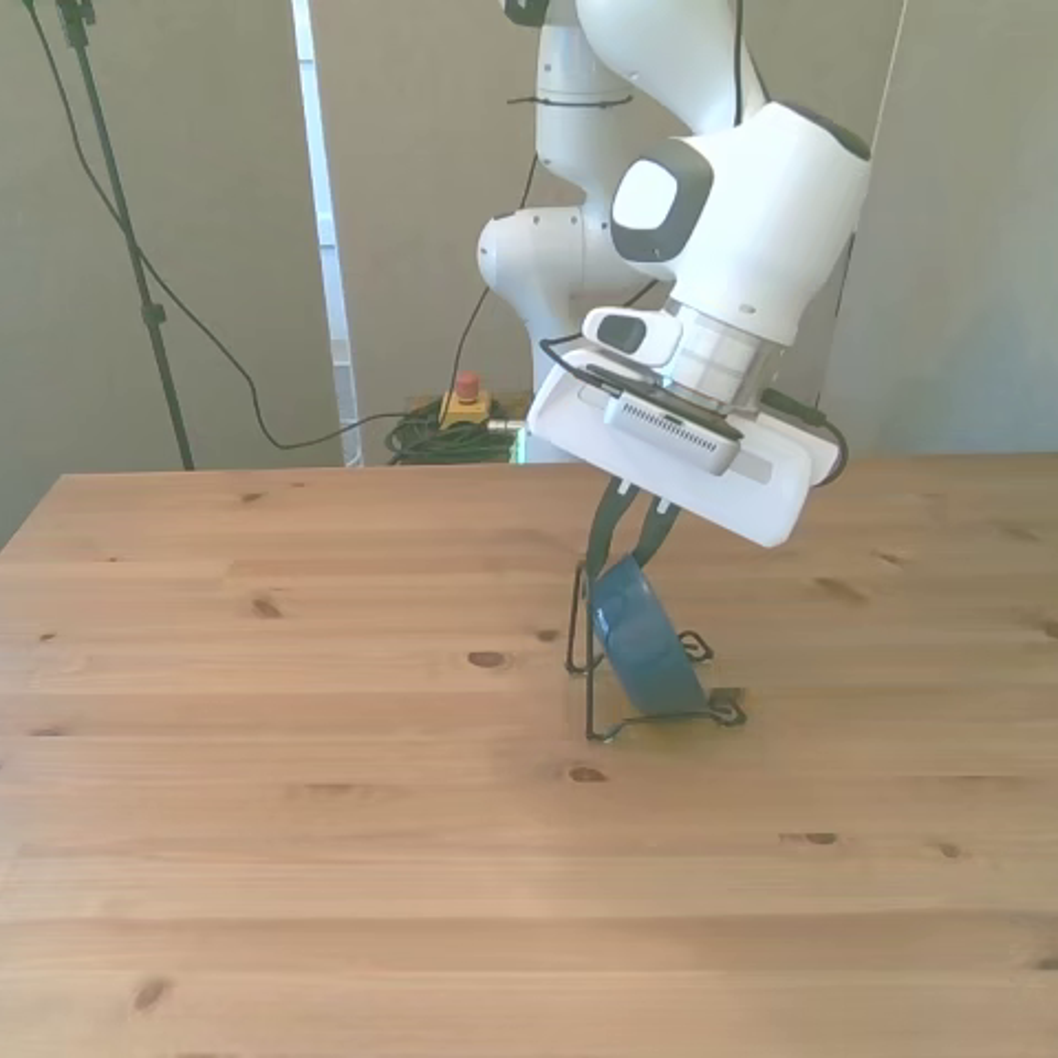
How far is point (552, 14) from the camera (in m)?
0.845
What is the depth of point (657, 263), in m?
0.585
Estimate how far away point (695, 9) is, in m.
0.667
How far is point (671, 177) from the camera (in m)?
0.564
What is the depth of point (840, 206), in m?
0.511
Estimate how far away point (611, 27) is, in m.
0.687
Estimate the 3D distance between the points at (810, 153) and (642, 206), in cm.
11.3
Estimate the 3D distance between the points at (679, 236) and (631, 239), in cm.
4.1
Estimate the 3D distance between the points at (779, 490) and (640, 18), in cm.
39.1
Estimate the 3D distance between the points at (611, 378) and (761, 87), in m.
0.305
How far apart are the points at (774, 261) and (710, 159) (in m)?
0.090
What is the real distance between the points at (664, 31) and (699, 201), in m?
0.218
